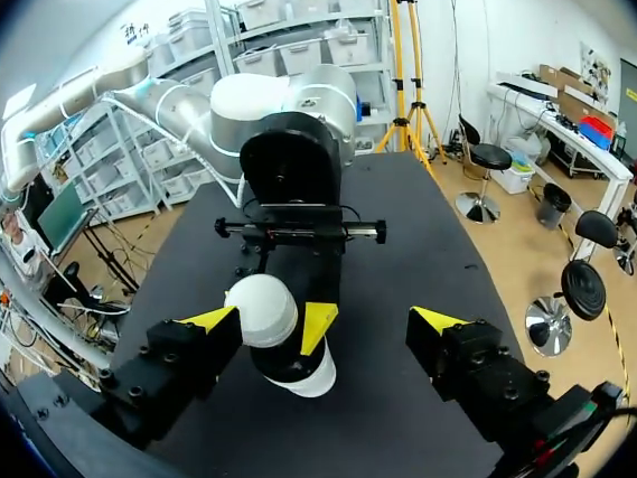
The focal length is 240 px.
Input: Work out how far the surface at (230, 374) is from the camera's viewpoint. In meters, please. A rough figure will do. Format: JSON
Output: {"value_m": 0.27}
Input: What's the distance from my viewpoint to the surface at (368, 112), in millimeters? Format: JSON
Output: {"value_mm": 1559}
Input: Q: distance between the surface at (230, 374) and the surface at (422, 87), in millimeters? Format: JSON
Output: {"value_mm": 2421}
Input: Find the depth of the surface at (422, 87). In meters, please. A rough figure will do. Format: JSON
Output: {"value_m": 1.72}
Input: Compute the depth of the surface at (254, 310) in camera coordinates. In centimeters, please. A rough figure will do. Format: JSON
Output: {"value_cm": 12}
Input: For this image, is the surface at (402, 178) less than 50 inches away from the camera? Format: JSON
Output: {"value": true}
